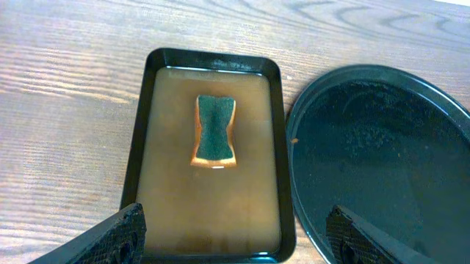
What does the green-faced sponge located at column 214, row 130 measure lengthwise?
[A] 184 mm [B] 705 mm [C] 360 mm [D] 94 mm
[D]
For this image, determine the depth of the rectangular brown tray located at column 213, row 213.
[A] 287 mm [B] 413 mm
[A]
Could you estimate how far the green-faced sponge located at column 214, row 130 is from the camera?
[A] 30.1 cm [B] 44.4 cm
[A]
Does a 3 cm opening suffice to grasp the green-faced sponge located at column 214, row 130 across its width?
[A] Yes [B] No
[B]
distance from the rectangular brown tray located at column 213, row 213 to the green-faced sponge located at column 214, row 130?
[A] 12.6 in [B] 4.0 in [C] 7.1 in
[B]
